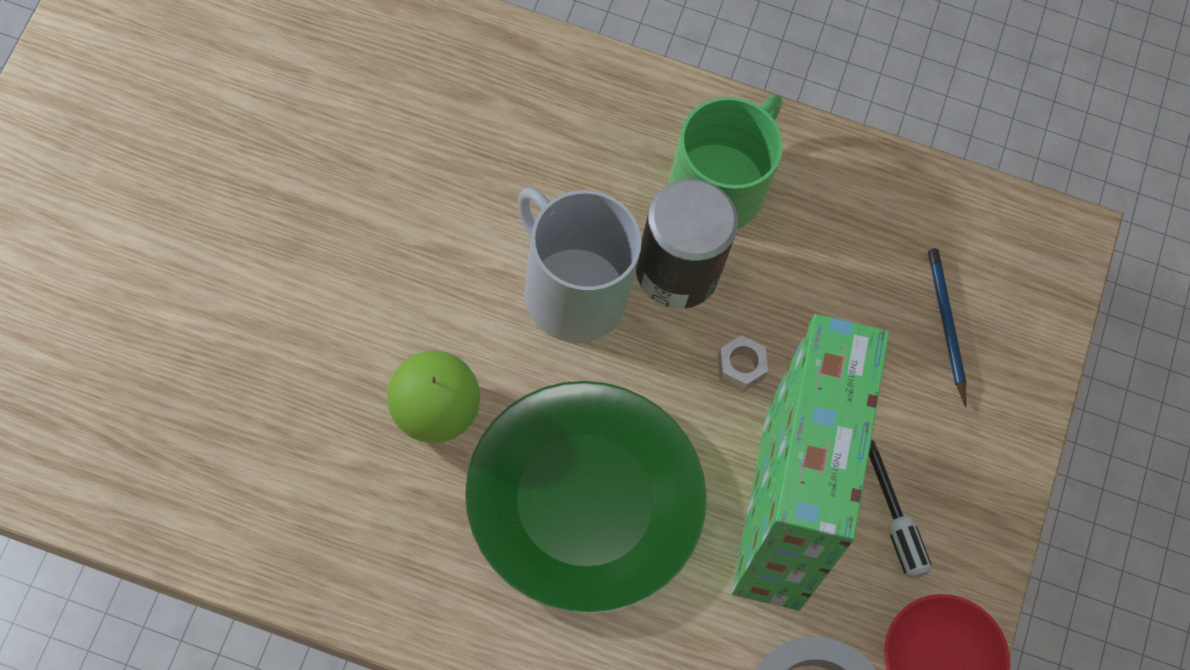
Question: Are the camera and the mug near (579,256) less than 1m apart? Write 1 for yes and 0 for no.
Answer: 0

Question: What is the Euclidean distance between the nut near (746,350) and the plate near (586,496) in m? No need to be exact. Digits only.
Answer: 0.2

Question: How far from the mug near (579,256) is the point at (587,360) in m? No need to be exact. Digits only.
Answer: 0.1

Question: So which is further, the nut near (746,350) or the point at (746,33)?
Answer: point at (746,33)

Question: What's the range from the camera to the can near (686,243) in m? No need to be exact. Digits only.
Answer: 1.5

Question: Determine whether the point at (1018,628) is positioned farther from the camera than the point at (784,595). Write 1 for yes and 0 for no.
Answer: 1

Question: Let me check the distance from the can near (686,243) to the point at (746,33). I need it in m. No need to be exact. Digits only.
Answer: 1.2

